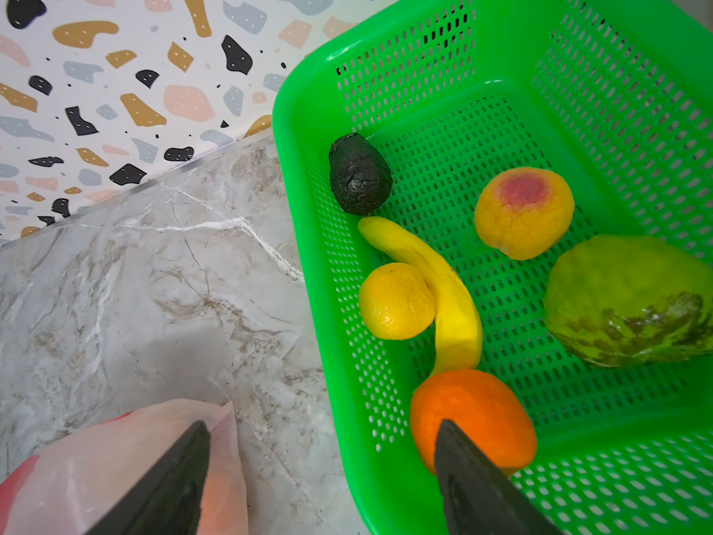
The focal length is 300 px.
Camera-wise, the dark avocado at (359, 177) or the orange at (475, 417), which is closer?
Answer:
orange
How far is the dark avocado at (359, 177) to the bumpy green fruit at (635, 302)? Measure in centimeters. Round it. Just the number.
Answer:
19
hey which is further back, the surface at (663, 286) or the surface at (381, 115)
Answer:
surface at (381, 115)
